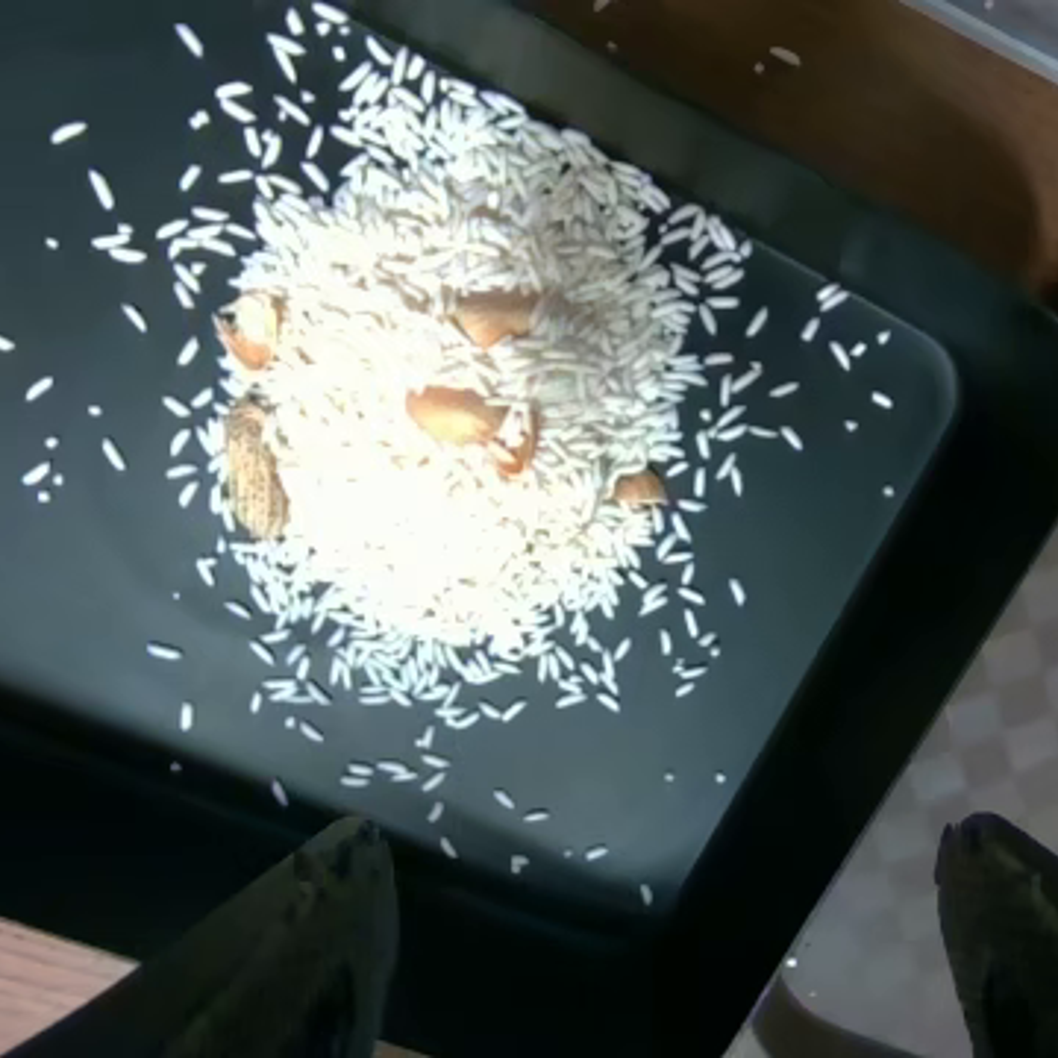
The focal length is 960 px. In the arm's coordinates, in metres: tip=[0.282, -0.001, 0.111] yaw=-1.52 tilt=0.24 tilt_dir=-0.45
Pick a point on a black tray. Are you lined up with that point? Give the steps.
Black tray: pixel (10, 803)
Where the gripper would land: (594, 557)
Offset right in the image ≈ -0.122 m
Offset up in the image ≈ -0.048 m
Image right, in the arm's axes = (cos(yaw), sin(yaw)) = (cos(-1.52), sin(-1.52)) = (0.051, -0.999)
Image up, in the arm's axes = (-sin(yaw), cos(yaw)) = (0.999, 0.051)
Move = offset right × image right + offset up × image up = -0.122 × (0.051, -0.999) + (-0.048) × (0.999, 0.051) = (-0.054, 0.119) m
Goal = tip + move = (0.282, -0.001) + (-0.054, 0.119) = (0.228, 0.118) m
Length of the move = √((-0.054)² + 0.119²) = 0.131 m
Lined up (within 0.02 m)? 0.131 ≥ 0.02, so no
